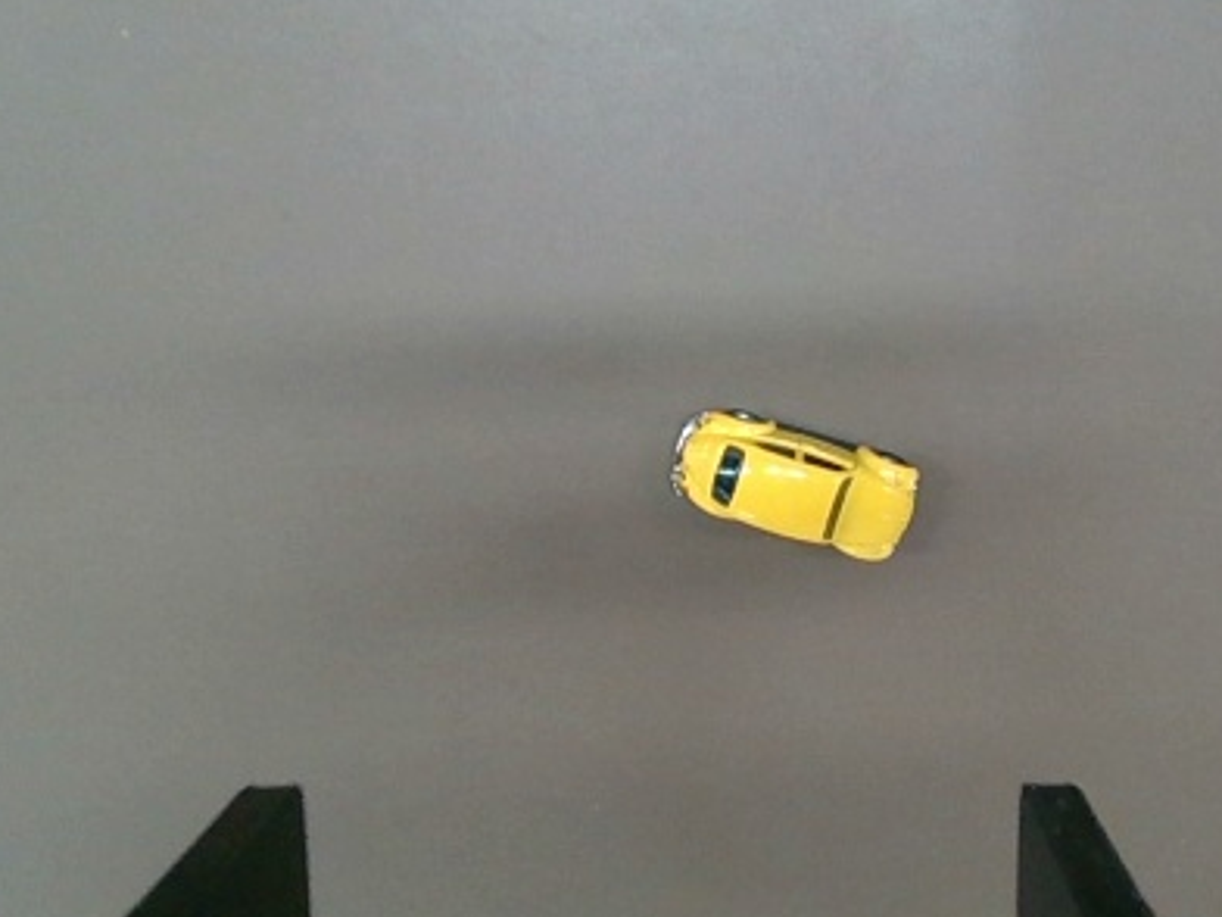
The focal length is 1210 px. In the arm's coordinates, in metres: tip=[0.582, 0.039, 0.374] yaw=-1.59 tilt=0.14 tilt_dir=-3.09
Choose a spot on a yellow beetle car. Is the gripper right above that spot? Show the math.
Yellow beetle car: pixel (777, 478)
Spot straight below the gripper: (710, 301)
Error right in the picture ≈ 0.027 m
Error up in the picture ≈ -0.069 m
Picture right, in the arm's axes = (cos(yaw), sin(yaw)) = (cos(-1.59), sin(-1.59)) = (-0.019, -1.000)
Picture up, in the arm's axes = (-sin(yaw), cos(yaw)) = (1.000, -0.019)
Move = error right × picture right + error up × picture up = 0.027 × (-0.019, -1.000) + (-0.069) × (1.000, -0.019) = (-0.070, -0.026) m
New position = tip + move = (0.582, 0.039) + (-0.070, -0.026) = (0.512, 0.013) m
Length of the move = √((-0.070)² + (-0.026)²) = 0.075 m
Lined up (within 0.02 m)? 0.075 ≥ 0.02, so no
